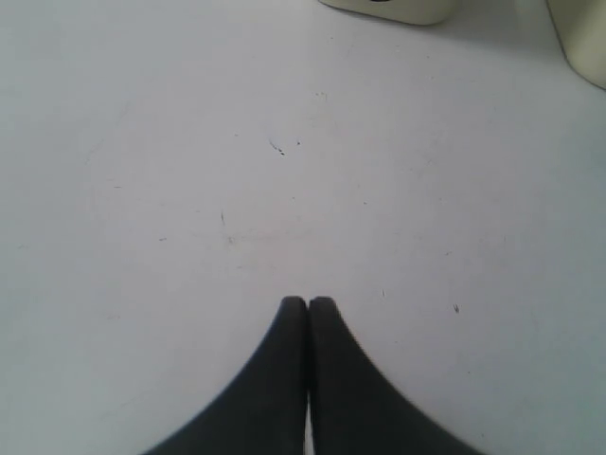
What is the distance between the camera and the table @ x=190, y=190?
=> Around 11.1 in.
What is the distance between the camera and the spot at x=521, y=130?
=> Around 14.8 in.
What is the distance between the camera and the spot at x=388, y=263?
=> Around 10.6 in.
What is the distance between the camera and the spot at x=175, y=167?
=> Around 11.5 in.
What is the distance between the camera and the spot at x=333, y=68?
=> Around 15.4 in.
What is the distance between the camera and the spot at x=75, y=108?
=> Around 12.3 in.
